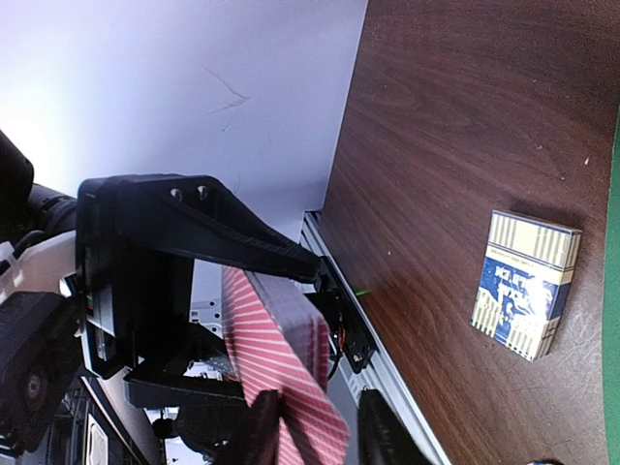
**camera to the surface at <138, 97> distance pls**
43.2 centimetres.

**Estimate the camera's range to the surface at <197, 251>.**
11.4 centimetres.

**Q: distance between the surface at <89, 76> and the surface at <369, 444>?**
56.0 centimetres.

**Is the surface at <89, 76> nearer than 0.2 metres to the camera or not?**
No.

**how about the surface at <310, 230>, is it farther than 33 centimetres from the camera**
Yes.

